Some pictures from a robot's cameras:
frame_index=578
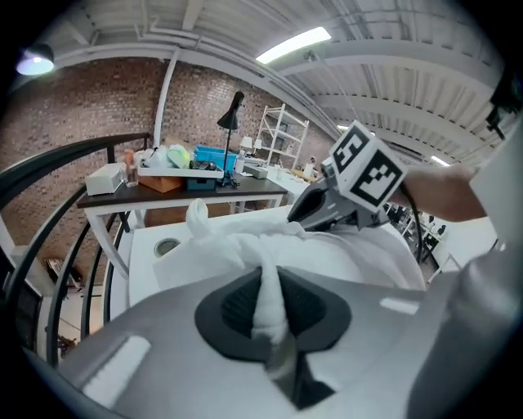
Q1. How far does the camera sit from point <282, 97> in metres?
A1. 2.53 m

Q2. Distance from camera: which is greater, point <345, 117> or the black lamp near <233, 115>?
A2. point <345, 117>

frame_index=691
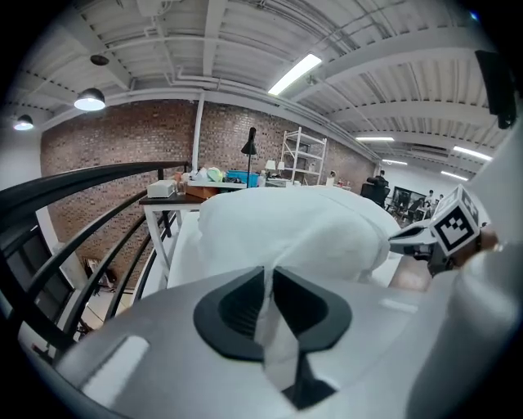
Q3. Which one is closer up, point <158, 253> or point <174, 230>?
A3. point <158, 253>

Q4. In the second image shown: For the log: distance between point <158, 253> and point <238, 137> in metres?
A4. 2.76 m

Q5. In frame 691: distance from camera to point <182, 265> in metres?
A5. 0.24 m

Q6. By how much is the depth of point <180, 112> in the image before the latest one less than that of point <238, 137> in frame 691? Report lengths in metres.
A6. 0.99 m

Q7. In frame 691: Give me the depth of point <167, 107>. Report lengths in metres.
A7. 1.80 m

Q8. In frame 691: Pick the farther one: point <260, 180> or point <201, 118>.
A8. point <201, 118>

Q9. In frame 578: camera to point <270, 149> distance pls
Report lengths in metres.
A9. 2.48 m

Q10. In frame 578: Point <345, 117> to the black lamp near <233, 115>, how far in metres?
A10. 4.84 m

